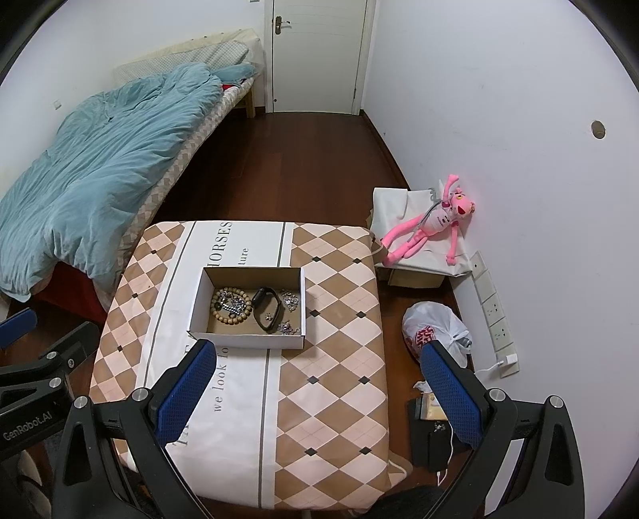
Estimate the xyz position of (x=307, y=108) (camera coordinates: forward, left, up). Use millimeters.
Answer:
(2056, 96, 1608)

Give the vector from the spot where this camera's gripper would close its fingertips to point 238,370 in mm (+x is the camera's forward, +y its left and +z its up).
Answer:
(240, 131, -126)

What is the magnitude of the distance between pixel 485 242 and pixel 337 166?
1.09 m

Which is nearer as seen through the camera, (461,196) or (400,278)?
(461,196)

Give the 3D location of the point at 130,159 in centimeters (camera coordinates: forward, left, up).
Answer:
(52.2, 55.9, 33.4)

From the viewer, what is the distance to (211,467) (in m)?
0.27

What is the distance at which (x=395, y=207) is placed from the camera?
0.99m

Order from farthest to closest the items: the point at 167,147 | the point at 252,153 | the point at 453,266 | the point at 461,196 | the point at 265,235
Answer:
the point at 252,153 → the point at 453,266 → the point at 461,196 → the point at 167,147 → the point at 265,235

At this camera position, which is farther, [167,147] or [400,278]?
[400,278]

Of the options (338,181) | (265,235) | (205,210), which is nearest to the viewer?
(265,235)

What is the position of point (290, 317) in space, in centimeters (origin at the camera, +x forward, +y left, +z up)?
(42.9, 4.7, -8.1)

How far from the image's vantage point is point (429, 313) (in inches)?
31.95

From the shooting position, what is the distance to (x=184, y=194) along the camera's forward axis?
50.20 inches

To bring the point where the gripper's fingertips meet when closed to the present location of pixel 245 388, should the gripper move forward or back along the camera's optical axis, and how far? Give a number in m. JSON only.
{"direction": "forward", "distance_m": 0.223}

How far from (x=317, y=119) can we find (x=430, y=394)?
225.4cm

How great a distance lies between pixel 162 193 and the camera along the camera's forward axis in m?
0.67

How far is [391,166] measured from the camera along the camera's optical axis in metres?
1.50

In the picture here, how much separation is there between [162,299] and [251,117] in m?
2.20

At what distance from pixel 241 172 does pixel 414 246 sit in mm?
1132

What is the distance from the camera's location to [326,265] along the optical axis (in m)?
0.50

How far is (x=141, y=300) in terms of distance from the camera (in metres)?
0.42

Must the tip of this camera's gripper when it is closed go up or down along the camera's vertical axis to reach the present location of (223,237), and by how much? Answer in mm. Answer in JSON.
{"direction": "up", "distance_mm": 113}

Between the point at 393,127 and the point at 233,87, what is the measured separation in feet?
3.72

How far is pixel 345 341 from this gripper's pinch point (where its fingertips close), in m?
0.30

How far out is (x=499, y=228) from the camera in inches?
24.27

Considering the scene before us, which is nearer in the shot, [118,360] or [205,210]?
[118,360]

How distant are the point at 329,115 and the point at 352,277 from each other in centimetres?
219.1
